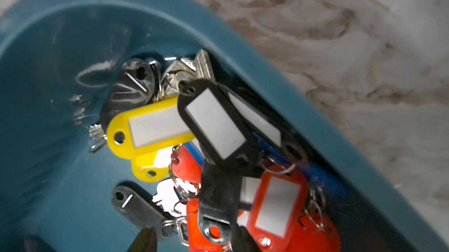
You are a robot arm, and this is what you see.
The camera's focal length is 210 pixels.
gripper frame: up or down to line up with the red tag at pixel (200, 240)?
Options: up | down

down

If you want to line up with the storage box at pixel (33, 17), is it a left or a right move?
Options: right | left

left

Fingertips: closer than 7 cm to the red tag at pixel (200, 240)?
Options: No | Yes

Yes

